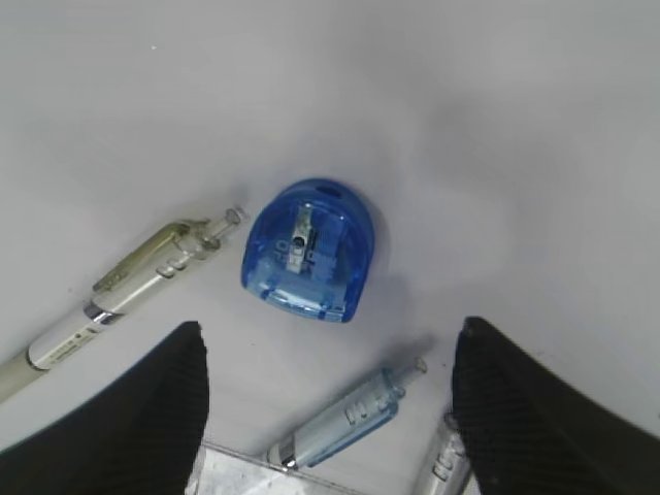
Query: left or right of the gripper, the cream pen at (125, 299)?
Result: Left.
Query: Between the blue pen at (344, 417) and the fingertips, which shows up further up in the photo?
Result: The fingertips.
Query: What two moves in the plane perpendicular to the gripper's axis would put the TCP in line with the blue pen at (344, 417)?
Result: Right 6 mm / down 54 mm.
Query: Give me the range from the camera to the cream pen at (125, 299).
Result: 169 mm.
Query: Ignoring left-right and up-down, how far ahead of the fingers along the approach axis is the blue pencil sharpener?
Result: 32 mm.
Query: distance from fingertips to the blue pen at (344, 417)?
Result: 61 mm.
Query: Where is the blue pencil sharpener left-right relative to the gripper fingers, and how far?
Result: Left 5 mm.
